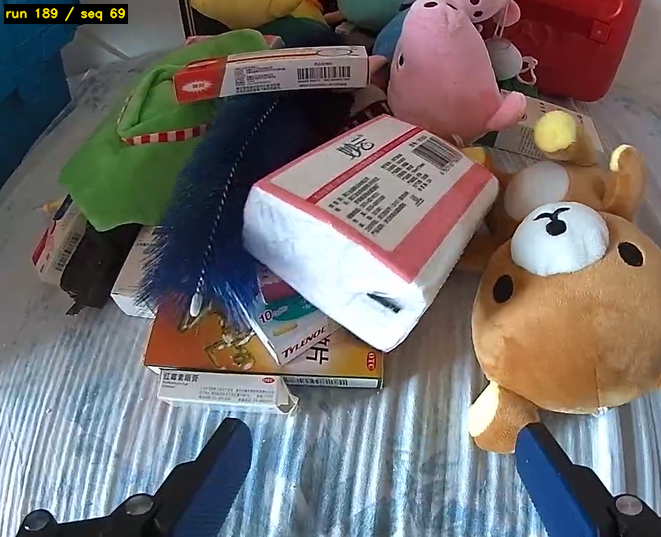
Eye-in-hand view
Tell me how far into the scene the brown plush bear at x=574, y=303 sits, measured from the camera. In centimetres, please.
14.7 cm

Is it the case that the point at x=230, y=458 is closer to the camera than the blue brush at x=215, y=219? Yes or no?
yes

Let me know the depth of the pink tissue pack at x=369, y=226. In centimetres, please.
15.3 cm

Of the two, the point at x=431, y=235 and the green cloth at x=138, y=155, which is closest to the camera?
the point at x=431, y=235

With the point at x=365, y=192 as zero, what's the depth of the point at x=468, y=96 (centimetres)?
5.6 cm

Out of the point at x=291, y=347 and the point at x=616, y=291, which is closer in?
the point at x=616, y=291

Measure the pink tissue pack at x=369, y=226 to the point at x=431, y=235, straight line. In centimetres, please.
2.7 cm

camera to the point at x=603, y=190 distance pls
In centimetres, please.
18.7 cm

